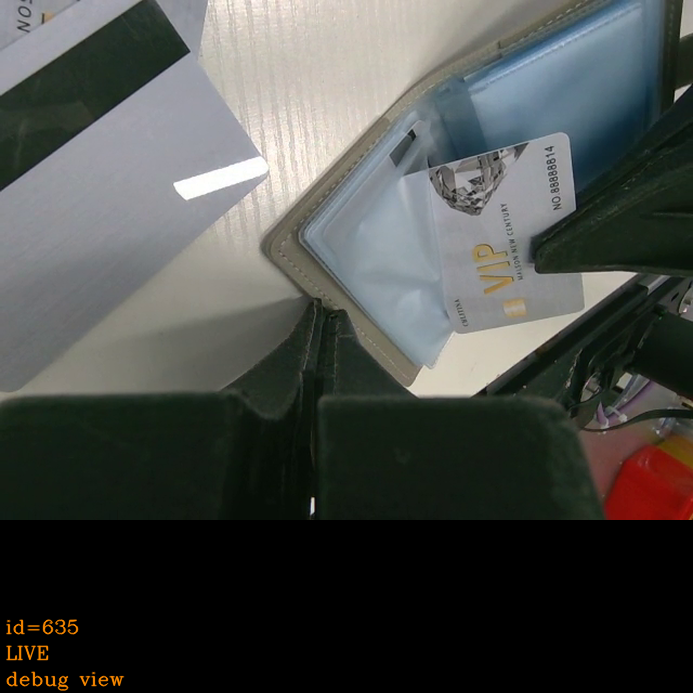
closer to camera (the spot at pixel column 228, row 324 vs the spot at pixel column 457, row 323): spot at pixel column 228, row 324
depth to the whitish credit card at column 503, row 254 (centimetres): 16
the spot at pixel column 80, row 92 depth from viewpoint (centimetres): 9
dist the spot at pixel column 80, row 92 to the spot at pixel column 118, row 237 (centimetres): 3
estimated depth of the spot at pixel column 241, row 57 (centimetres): 11
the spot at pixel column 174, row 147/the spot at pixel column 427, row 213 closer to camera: spot at pixel column 174, row 147
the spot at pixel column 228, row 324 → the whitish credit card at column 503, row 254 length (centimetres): 10
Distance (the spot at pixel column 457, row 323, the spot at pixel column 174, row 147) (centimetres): 13
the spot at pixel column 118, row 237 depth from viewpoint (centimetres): 10
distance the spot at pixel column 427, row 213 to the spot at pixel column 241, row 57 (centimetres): 8
